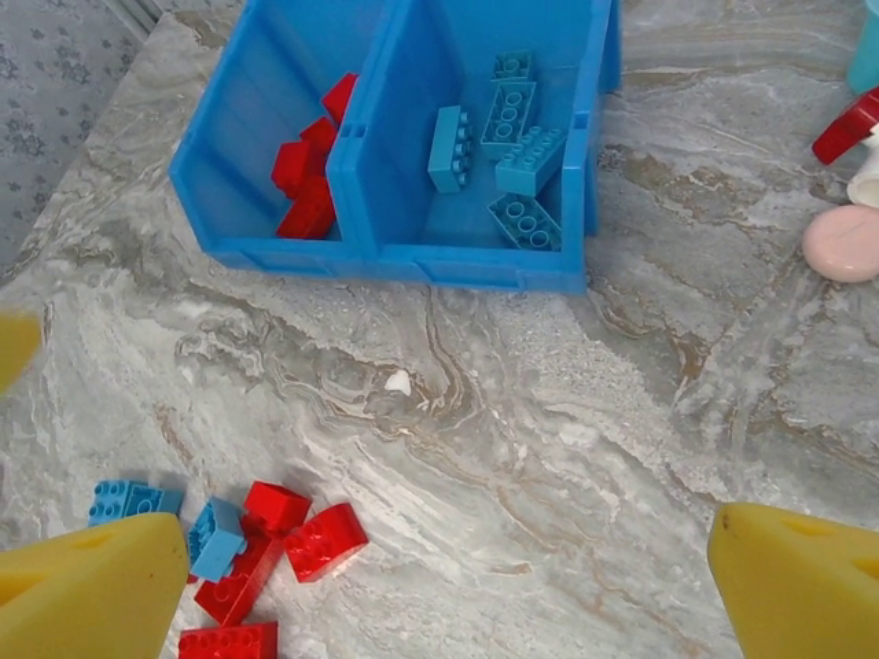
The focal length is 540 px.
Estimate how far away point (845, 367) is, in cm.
31.1
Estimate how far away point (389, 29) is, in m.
0.379
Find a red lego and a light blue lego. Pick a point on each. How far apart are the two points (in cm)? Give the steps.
Red lego: pixel (331, 536), depth ~ 35.1 cm
Light blue lego: pixel (453, 133), depth ~ 42.2 cm
Gap in the image plane ~ 30.2 cm
Depth gap = 42.2 - 35.1 = 7.1 cm
Distance = sqrt(gap in the image plane**2 + depth gap**2) = sqrt(30.2**2 + 7.1**2) = 31.0 cm
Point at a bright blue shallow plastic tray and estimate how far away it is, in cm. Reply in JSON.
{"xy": [422, 54], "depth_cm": 40.7}
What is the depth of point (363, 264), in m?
0.387
